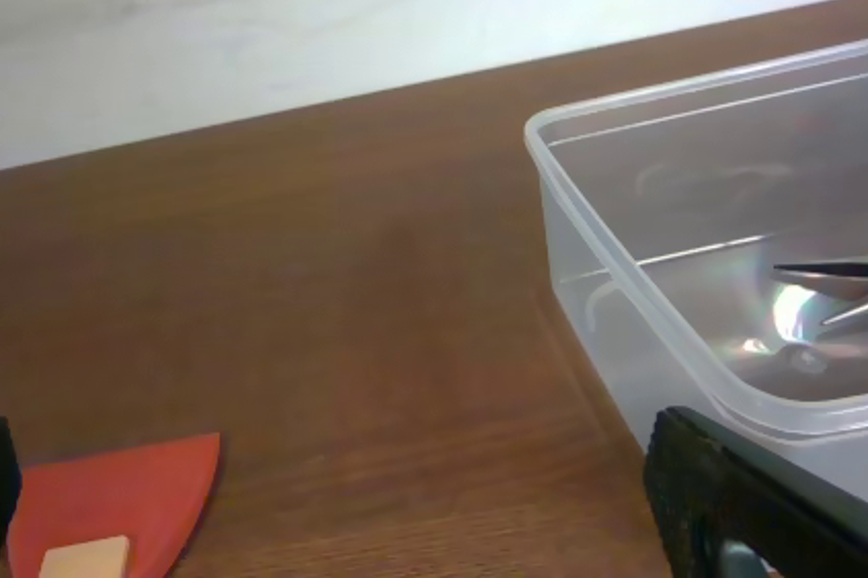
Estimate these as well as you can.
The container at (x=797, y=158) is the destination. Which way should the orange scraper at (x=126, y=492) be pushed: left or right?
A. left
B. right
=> B
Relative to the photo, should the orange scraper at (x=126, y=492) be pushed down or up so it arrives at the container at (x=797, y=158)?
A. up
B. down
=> A
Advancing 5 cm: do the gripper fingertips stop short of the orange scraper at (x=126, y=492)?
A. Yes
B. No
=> A
